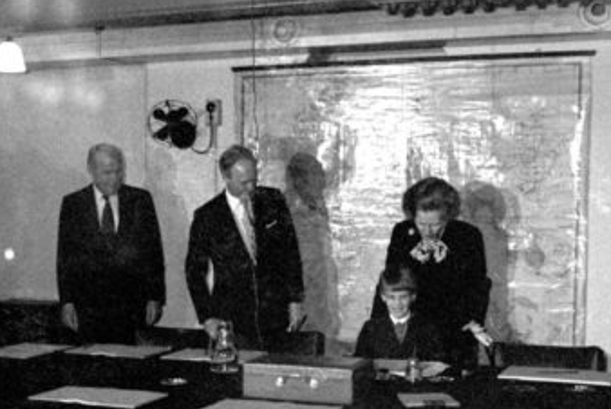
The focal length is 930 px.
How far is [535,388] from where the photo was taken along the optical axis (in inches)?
111

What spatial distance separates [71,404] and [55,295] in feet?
13.0

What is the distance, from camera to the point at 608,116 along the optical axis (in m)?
4.65

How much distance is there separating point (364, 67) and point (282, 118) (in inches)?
23.6

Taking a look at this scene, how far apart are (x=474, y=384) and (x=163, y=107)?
353 centimetres

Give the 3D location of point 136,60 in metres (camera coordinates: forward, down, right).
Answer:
(5.89, -0.88, -1.02)

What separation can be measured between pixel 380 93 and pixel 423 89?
265 mm

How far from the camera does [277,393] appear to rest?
9.03 feet

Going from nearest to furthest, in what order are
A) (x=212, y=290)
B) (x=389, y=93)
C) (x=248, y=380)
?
(x=248, y=380) → (x=212, y=290) → (x=389, y=93)

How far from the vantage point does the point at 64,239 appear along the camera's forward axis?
4877mm

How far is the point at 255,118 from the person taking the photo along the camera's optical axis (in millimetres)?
5640

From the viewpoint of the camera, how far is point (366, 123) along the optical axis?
530cm

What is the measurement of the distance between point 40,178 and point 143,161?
2.98 ft

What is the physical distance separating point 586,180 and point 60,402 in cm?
301

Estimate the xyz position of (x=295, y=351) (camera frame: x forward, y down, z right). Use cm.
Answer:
(384, 60, -4)

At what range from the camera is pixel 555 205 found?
480 centimetres

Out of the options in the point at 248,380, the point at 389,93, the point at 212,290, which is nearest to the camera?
the point at 248,380

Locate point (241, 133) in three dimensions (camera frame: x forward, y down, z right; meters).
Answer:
(5.69, -0.43, -0.38)

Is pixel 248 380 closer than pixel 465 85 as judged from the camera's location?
Yes

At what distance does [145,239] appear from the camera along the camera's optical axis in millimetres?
4817

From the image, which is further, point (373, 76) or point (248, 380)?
point (373, 76)

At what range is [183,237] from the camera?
5.94 m
